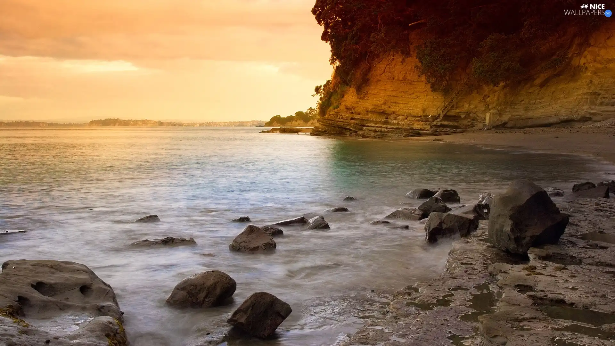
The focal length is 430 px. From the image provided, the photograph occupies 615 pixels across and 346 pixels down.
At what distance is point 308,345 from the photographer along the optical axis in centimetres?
306

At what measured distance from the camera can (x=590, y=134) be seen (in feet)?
72.2

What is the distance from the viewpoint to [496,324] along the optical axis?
2826 mm

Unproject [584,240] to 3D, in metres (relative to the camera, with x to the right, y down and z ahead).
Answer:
(3.09, 0.76, 4.79)

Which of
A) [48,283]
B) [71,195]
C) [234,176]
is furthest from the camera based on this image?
[234,176]

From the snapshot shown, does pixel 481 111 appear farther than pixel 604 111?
Yes

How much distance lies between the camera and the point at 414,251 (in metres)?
5.43

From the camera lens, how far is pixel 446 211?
7621 mm

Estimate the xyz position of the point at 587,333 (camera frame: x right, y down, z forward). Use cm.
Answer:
(175, 100, 268)

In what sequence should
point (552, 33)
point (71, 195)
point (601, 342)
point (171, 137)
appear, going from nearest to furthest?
1. point (601, 342)
2. point (71, 195)
3. point (552, 33)
4. point (171, 137)

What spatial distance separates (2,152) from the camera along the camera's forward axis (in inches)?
1030

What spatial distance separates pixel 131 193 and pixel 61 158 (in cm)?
1378

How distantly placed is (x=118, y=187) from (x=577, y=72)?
2880 cm

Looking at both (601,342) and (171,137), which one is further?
(171,137)

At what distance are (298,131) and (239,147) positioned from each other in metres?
35.2

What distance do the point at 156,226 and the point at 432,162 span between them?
12776 millimetres

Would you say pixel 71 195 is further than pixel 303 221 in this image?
Yes

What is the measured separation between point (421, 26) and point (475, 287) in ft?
125

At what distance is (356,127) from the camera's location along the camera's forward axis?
41281mm

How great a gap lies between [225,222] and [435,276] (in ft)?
14.1

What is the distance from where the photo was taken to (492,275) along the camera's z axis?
13.0ft

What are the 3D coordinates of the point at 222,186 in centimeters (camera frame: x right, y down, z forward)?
(-250, 40, 1262)

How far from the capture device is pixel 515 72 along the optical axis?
30.4m
